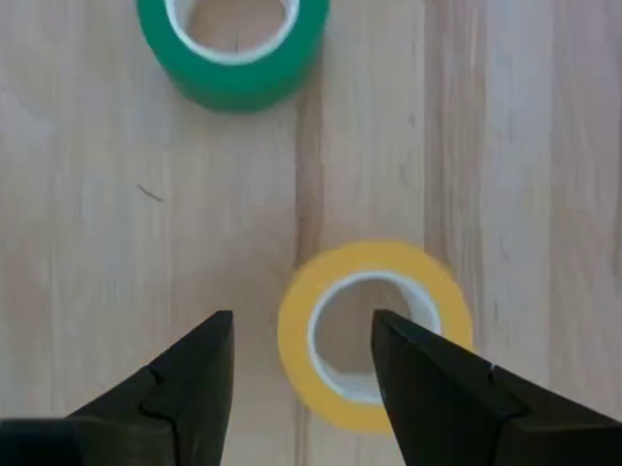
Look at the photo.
required lateral move for the yellow tape roll seen at (342, 394) = right
end effector aim correction toward the green tape roll seen at (233, 81) = 1.8 centimetres left and 5.7 centimetres up
fingertips to the green tape roll seen at (233, 81) along approach axis = 5.0 centimetres
